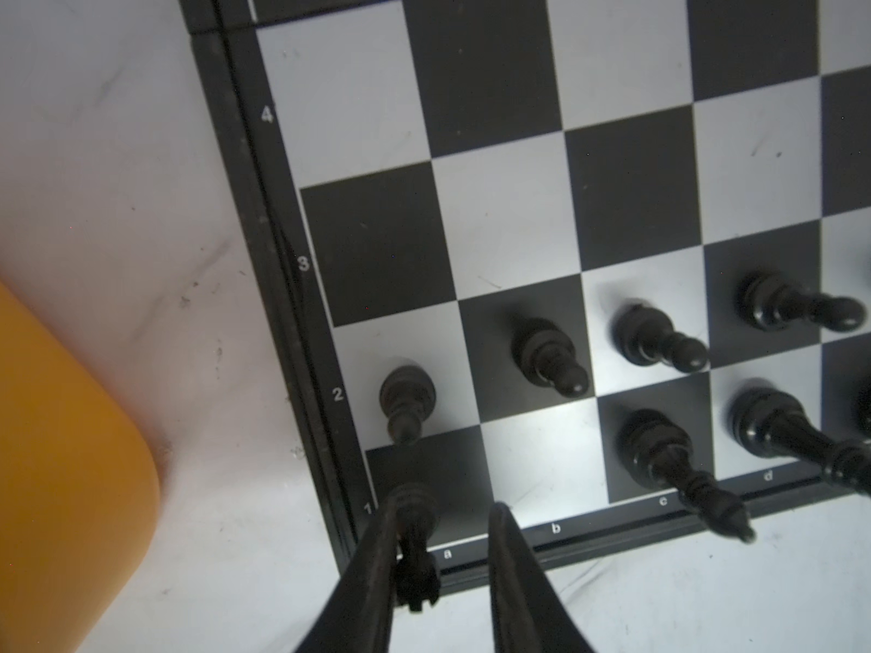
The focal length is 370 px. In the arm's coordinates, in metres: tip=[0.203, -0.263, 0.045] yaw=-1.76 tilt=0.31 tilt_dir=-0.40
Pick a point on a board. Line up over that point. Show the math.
Board: at (487, 164)
Where the gripper would land: (438, 493)
Offset right in the picture ~ 0.014 m
Offset up in the picture ~ 0.087 m
Picture right, in the arm's axes = (cos(yaw), sin(yaw)) = (cos(-1.76), sin(-1.76)) = (-0.188, -0.982)
Picture up, in the arm's axes = (-sin(yaw), cos(yaw)) = (0.982, -0.188)
Move = offset right * picture right + offset up * picture up = 0.014 * (-0.188, -0.982) + 0.087 * (0.982, -0.188) = (0.083, -0.030) m
Goal = tip + move = (0.203, -0.263) + (0.083, -0.030) = (0.286, -0.293) m
Length of the move = sqrt(0.083**2 + (-0.030)**2) = 0.088 m
Lined up already (within 0.02 m)? 0.088 >= 0.02, so no
